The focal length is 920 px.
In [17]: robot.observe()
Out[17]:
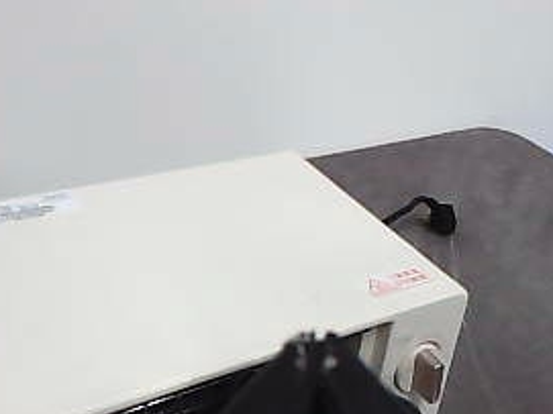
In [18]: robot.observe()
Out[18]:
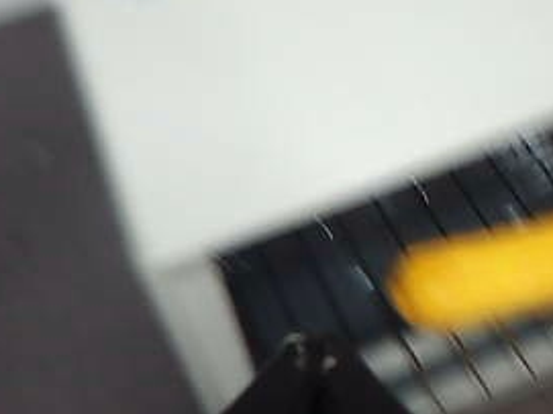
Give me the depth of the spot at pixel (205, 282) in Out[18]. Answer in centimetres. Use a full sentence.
Relative to the camera, the spot at pixel (205, 282) in Out[18] sits at a depth of 36.5 centimetres.
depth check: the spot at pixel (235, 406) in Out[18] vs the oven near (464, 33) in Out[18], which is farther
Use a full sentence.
Of the spot at pixel (235, 406) in Out[18] and the oven near (464, 33) in Out[18], the camera is farther from the oven near (464, 33) in Out[18].
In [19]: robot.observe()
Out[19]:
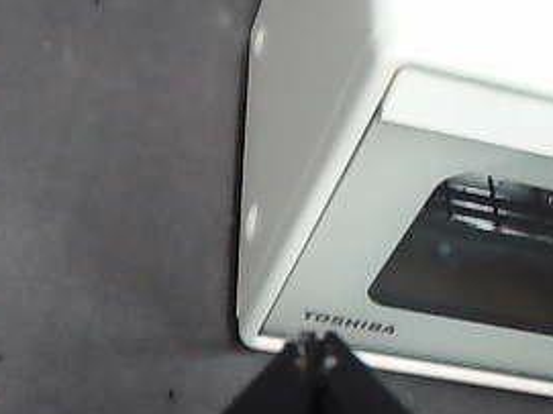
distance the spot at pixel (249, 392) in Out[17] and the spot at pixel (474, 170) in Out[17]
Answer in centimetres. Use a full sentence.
The estimated distance from the spot at pixel (474, 170) in Out[17] to the spot at pixel (249, 392) in Out[17] is 108.9 centimetres.
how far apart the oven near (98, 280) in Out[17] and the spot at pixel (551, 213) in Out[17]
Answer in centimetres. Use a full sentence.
The actual distance between the oven near (98, 280) in Out[17] and the spot at pixel (551, 213) in Out[17] is close to 71.1 centimetres.
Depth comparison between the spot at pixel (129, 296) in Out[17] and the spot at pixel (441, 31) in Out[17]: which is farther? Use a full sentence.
For the spot at pixel (129, 296) in Out[17] versus the spot at pixel (441, 31) in Out[17], the deeper object is the spot at pixel (441, 31) in Out[17].
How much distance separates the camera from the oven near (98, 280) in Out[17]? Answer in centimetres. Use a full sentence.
The oven near (98, 280) in Out[17] appears at a camera distance of 52.9 centimetres.
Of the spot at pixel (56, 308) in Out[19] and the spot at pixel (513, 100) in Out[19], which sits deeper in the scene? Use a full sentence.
Of the spot at pixel (56, 308) in Out[19] and the spot at pixel (513, 100) in Out[19], the one with the larger depth is the spot at pixel (56, 308) in Out[19].
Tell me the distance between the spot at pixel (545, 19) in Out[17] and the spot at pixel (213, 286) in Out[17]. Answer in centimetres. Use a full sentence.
The vector from the spot at pixel (545, 19) in Out[17] to the spot at pixel (213, 286) in Out[17] has a length of 88.6 centimetres.
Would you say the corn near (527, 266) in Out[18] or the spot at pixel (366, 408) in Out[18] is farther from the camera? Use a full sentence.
Between the corn near (527, 266) in Out[18] and the spot at pixel (366, 408) in Out[18], the object deeper in the scene is the corn near (527, 266) in Out[18].
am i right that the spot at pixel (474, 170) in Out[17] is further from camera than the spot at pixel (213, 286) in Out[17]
Yes.
